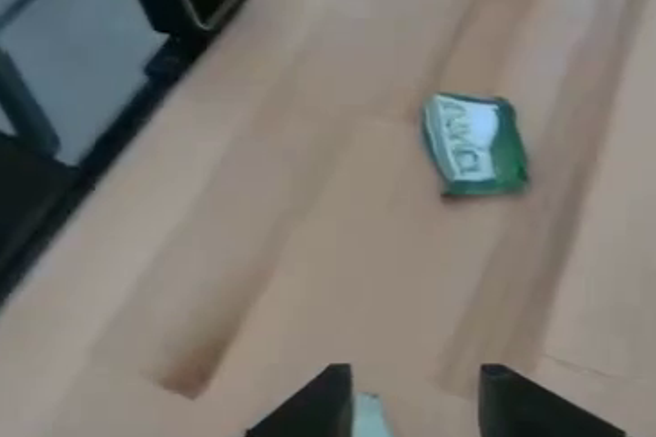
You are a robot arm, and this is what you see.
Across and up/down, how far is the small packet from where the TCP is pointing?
3.3 cm right / 3.3 cm up.

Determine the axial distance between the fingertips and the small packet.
12.6 cm.

